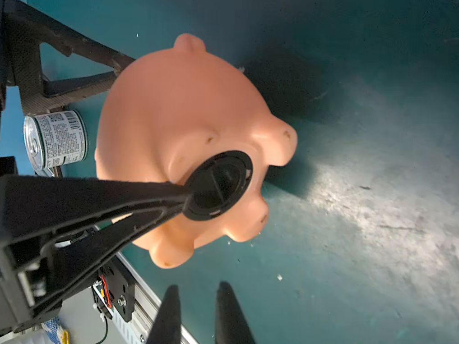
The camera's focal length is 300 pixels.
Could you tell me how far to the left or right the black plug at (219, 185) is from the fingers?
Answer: right 0.6 inches
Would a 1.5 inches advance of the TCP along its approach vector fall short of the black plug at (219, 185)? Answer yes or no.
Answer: yes
